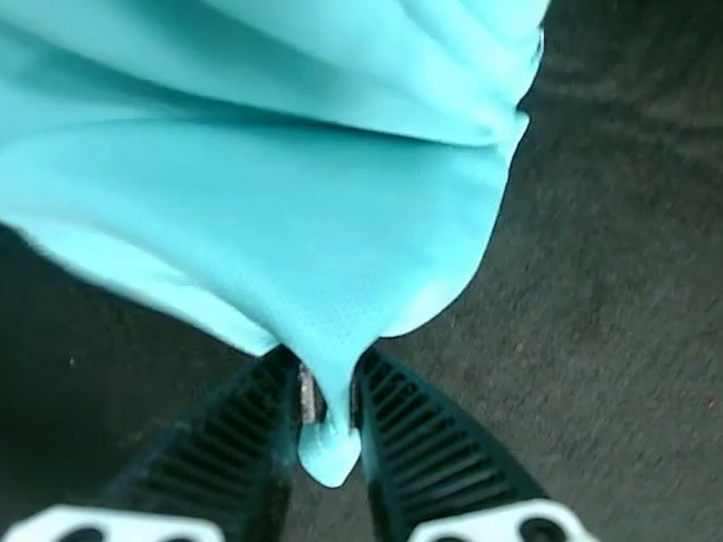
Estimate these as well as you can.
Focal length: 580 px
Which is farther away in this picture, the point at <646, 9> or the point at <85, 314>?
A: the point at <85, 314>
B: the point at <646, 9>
A: the point at <85, 314>

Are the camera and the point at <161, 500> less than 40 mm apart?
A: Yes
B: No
B: No

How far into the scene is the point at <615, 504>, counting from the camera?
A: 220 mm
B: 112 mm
A: 220 mm

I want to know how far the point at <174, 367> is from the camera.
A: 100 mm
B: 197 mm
B: 197 mm

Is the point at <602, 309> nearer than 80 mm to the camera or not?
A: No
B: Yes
A: No

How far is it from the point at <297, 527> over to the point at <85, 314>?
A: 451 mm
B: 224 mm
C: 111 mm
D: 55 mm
C: 111 mm

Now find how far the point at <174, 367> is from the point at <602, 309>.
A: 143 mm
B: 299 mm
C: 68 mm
A: 143 mm

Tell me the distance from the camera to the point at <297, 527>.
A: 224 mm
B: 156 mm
A: 224 mm

